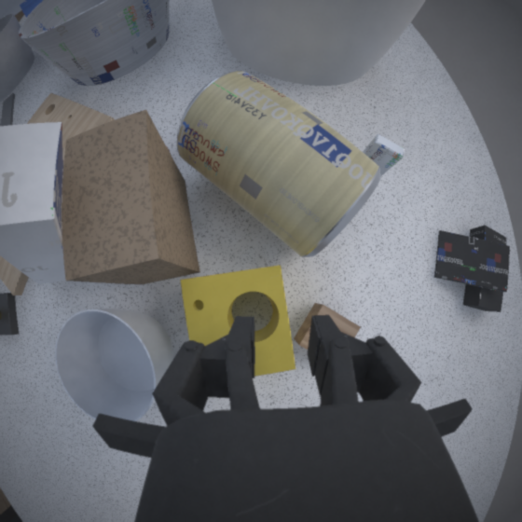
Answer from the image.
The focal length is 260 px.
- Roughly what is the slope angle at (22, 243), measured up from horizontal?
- 90°
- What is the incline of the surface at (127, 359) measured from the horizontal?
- 0°
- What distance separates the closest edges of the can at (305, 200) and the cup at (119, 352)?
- 9.2 centimeters
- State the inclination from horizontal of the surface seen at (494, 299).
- 0°
